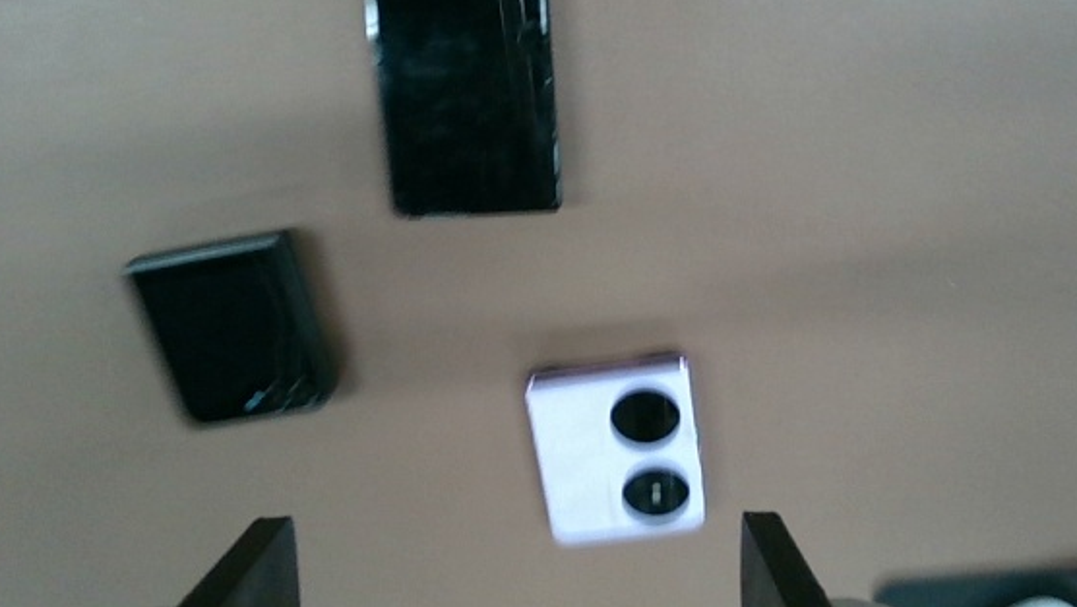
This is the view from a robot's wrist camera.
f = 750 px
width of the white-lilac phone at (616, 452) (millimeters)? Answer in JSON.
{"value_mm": 76}
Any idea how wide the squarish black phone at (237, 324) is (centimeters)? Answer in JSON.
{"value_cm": 7.4}
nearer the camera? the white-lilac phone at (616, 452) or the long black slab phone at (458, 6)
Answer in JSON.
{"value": "long black slab phone"}
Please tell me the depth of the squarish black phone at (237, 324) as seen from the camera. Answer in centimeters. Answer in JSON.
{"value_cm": 33.5}
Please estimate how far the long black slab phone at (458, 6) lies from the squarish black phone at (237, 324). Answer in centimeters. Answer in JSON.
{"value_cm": 17.1}
